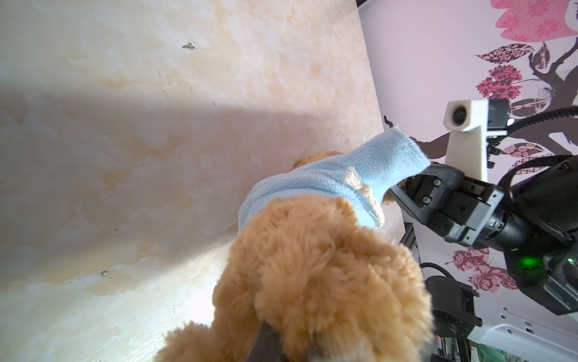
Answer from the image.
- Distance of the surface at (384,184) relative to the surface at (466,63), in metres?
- approximately 0.621 metres
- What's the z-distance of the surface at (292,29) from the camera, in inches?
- approximately 14.1 inches
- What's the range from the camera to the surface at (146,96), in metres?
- approximately 0.179 metres
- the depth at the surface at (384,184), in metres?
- approximately 0.150 metres
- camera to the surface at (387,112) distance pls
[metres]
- approximately 0.686 metres
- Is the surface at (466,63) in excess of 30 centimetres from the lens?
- yes
